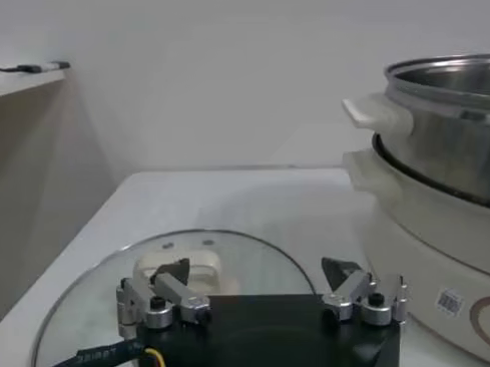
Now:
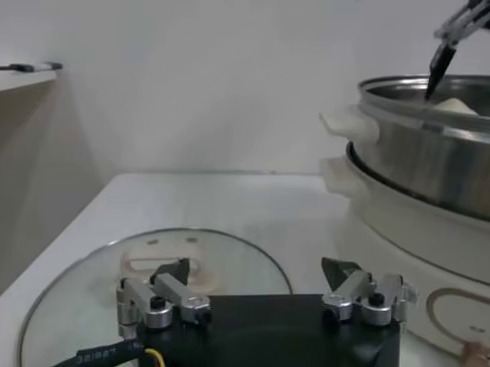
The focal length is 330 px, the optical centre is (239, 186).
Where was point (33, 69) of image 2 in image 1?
[40, 70]
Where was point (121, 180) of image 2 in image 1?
[134, 180]
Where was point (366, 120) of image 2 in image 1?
[396, 110]
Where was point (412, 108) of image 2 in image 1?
[449, 94]
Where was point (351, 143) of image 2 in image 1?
[377, 136]
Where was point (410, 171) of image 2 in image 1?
[449, 167]
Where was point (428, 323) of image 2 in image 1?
[473, 335]
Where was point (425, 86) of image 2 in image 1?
[461, 68]
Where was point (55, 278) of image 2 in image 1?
[69, 286]
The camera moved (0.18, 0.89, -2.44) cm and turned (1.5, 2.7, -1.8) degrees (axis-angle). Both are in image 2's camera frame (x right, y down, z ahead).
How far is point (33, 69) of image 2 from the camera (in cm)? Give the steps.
In image 1: (40, 70)
Lens distortion: small
Without the rotation = (40, 70) rotated by (-1.5, -2.7, 1.8) degrees = (24, 70)
Disparity in x = 24 - 33 = -9 px, too small to triangulate
Estimated depth ≈ 56.8 cm
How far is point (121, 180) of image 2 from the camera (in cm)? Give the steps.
In image 1: (134, 180)
Lens distortion: small
Without the rotation = (134, 180) rotated by (-1.5, -2.7, 1.8) degrees = (117, 185)
Disparity in y = 185 - 180 = 5 px, too small to triangulate
Estimated depth ≈ 64.8 cm
